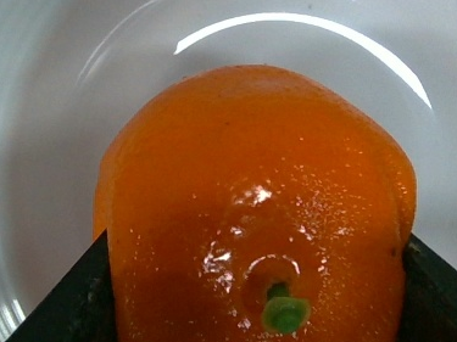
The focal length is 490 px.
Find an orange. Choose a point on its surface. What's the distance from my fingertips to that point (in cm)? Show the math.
Where the fingertips would meet: at (255, 241), depth ~ 10.2 cm
Orange: at (254, 207), depth ~ 7.8 cm
Forward = object depth - fingertip depth = 7.8 - 10.2 = -2.4 cm
Right of the fingertips ~ -0.3 cm
Down from the fingertips ~ -1.0 cm
Distance = sqrt(forward**2 + right**2 + down**2) = sqrt((-2.4)**2 + (-0.3)**2 + (-1.0)**2) = 2.6 cm
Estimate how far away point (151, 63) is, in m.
0.154
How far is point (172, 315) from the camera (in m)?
0.079
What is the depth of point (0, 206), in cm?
13.1
